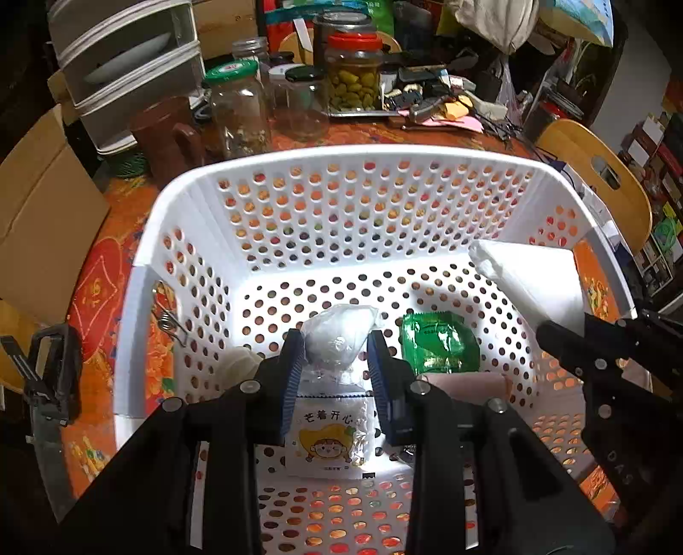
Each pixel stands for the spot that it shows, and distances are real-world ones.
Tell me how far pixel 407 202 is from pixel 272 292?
0.447 ft

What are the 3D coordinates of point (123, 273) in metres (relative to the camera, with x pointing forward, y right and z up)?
(0.241, -0.255, -0.006)

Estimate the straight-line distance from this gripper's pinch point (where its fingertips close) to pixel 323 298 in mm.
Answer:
92

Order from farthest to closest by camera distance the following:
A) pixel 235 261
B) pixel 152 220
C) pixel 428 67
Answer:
pixel 428 67 → pixel 235 261 → pixel 152 220

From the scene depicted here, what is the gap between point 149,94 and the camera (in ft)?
0.799

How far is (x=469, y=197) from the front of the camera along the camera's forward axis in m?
0.189

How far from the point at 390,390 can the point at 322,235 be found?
146 millimetres

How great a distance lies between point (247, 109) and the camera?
0.801ft

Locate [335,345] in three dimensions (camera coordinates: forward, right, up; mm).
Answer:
(113, 0, -34)

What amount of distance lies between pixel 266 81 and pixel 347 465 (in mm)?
497

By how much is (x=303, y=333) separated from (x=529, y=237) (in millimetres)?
227

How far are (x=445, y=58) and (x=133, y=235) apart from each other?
1.040 meters

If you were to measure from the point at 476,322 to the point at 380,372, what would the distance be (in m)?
0.164

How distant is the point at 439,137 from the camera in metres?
0.380

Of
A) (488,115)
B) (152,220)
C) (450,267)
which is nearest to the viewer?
(152,220)

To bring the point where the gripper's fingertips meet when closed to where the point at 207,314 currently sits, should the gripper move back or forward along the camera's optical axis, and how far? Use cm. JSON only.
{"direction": "forward", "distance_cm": 3.7}

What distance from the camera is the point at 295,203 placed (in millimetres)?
176

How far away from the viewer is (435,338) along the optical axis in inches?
7.65

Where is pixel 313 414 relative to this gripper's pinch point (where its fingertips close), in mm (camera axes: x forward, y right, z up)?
(42, -15, -73)

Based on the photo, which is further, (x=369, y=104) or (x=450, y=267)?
(x=369, y=104)

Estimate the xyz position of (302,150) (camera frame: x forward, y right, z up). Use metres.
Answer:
(0.146, -0.020, 0.071)

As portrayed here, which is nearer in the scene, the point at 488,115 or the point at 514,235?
the point at 514,235

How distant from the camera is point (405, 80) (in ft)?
1.261

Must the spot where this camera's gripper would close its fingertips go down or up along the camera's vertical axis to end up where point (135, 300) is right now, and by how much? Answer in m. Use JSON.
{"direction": "up", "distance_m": 0.020}

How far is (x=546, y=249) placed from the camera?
0.127 m

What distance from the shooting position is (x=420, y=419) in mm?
68

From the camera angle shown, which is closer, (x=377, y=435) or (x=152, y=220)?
(x=152, y=220)
